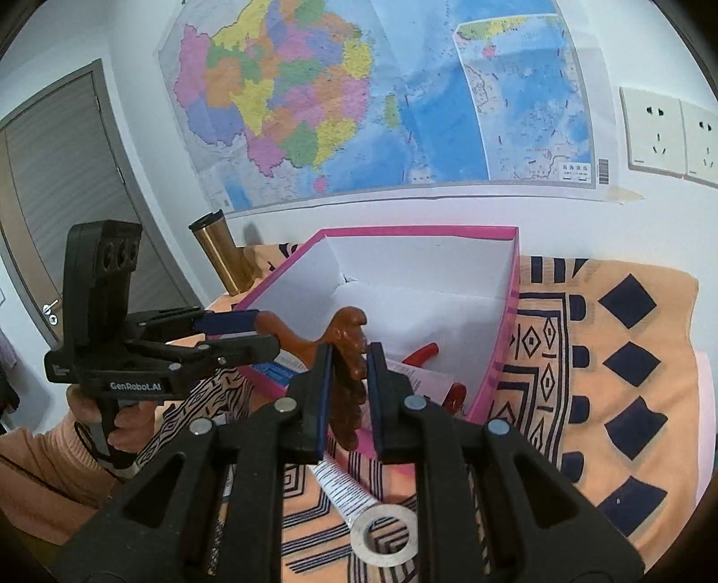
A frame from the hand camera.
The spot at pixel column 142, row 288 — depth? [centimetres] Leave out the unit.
119.5
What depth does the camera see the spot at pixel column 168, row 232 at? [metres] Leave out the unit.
1.260
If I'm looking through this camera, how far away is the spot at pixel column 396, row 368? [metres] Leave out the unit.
0.254
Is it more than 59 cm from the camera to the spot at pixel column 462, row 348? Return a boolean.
false
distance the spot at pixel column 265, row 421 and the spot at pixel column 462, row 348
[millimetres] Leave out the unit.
266
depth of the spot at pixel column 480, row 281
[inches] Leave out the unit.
12.5
